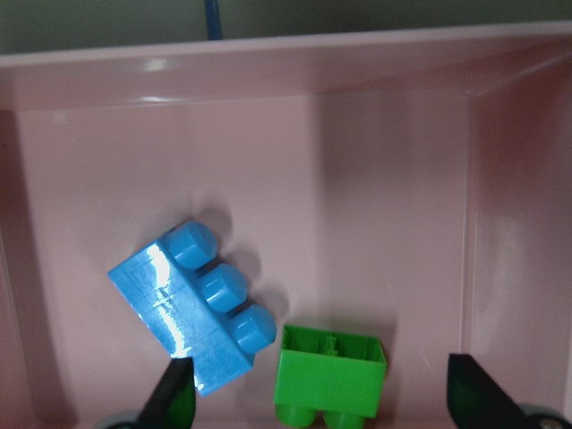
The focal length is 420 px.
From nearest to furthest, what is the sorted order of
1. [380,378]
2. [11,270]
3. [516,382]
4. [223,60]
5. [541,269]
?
[223,60] → [541,269] → [516,382] → [380,378] → [11,270]

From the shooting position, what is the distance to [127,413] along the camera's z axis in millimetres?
296

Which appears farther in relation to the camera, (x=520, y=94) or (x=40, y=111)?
(x=40, y=111)

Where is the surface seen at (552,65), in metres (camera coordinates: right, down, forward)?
(0.109, -0.061, 0.170)

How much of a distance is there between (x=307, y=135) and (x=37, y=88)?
143mm

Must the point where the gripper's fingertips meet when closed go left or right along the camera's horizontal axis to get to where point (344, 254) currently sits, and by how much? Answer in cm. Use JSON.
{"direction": "right", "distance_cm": 2.5}

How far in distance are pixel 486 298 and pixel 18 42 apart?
0.322 m

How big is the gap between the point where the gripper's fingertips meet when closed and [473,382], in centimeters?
5.7

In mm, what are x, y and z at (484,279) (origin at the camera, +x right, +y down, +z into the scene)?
(116, 38, 244)

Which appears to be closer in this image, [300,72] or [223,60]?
[223,60]

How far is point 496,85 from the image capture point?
22.0cm

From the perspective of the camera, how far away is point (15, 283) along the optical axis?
0.281m

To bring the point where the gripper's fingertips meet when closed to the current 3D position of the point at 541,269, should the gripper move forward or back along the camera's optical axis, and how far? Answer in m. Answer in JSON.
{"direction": "forward", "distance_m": 0.025}

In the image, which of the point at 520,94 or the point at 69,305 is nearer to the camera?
the point at 520,94

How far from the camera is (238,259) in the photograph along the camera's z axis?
27.1cm

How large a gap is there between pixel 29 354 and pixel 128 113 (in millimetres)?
184

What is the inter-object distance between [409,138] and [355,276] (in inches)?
3.67

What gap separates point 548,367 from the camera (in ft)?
0.595

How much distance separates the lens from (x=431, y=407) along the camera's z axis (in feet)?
0.933

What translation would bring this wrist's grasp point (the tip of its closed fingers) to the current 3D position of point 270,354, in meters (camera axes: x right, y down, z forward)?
(-0.024, 0.038, 0.124)

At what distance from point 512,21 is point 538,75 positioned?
7.8 cm

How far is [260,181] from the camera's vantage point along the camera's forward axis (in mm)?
260

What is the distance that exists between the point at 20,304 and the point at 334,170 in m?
0.232

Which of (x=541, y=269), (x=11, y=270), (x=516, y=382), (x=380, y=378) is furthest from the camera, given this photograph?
(x=11, y=270)

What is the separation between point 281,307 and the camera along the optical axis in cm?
27.6

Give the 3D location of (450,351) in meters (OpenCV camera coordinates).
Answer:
(0.108, 0.091, 0.276)

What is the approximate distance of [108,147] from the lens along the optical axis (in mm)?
261
